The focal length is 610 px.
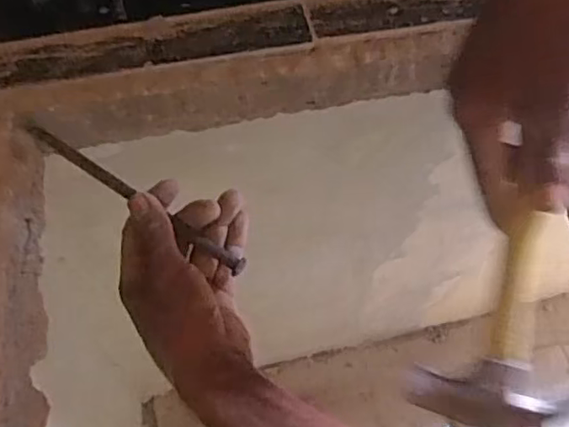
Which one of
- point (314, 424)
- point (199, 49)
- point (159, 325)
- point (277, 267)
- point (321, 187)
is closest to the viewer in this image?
point (314, 424)

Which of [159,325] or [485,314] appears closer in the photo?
[159,325]

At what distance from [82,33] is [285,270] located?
52.2cm

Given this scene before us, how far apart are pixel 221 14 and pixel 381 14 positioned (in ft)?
0.40

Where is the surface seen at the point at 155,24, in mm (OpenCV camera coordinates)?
(-96, -141, 465)

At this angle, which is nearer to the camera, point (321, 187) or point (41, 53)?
point (41, 53)

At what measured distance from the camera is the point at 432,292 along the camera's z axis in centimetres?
109.5

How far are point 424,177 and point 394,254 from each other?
0.661 feet

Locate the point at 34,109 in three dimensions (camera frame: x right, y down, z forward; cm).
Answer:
(-18.0, -7.5, 45.1)

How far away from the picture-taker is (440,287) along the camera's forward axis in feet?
3.56

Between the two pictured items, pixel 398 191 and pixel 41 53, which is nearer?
pixel 41 53

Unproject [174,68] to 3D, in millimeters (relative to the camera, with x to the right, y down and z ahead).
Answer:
(-79, -105, 449)

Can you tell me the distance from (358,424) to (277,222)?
58.5 cm

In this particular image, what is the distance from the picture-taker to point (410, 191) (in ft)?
2.58

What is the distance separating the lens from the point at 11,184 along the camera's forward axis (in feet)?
1.41

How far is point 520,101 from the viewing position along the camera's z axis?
302mm

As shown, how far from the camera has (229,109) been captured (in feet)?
1.60

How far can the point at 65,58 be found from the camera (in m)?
0.45

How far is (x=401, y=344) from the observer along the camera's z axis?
4.077ft

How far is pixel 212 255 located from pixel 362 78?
184 millimetres

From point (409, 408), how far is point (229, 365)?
3.014ft

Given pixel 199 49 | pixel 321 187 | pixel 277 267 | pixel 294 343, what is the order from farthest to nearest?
pixel 294 343 → pixel 277 267 → pixel 321 187 → pixel 199 49

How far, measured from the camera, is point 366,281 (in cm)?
99.4
